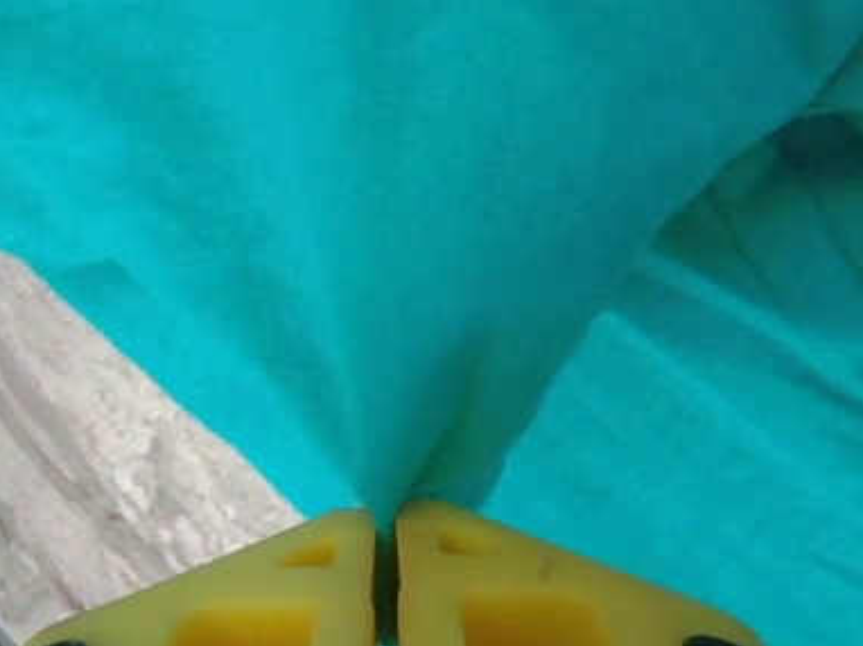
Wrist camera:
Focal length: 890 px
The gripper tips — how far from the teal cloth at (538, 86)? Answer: ~5.6 cm
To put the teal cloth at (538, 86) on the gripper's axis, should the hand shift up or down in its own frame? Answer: up
